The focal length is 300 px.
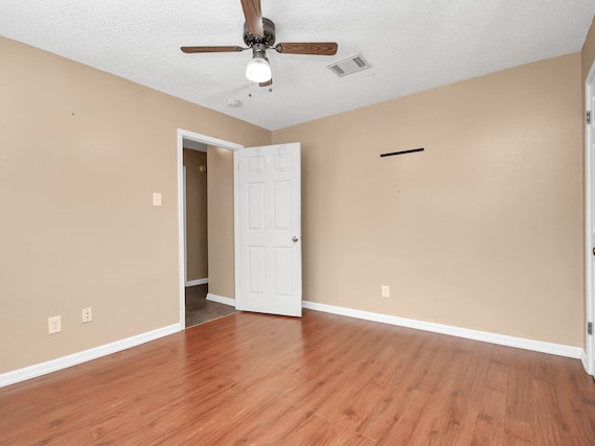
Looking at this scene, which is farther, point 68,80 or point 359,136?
point 359,136

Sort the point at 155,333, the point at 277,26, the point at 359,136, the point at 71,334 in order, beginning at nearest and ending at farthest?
the point at 277,26 → the point at 71,334 → the point at 155,333 → the point at 359,136

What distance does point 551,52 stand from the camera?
7.94 ft

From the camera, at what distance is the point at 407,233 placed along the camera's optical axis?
3.21m

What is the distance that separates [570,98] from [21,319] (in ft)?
15.0

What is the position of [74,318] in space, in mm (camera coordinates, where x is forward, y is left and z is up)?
(2391, 1826, -780)

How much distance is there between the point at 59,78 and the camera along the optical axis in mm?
2329

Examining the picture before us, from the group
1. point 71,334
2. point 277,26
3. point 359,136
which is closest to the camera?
point 277,26

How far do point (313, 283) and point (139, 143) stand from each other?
257 cm

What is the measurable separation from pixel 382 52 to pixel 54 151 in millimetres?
2709

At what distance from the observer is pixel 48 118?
2.28 m

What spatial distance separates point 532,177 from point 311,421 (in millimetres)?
2622

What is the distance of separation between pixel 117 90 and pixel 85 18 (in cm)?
81

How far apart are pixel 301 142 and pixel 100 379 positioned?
10.8 ft

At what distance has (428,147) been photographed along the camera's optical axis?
10.1 feet

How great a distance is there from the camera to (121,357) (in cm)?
251

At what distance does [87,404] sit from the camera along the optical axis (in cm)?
187

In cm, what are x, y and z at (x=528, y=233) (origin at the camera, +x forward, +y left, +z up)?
(260, -199, -9)

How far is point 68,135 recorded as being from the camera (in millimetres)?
2375

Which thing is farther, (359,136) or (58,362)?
(359,136)

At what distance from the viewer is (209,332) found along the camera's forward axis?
10.1 ft

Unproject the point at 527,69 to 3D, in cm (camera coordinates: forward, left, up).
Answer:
(259, -198, 132)

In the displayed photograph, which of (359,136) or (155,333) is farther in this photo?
(359,136)
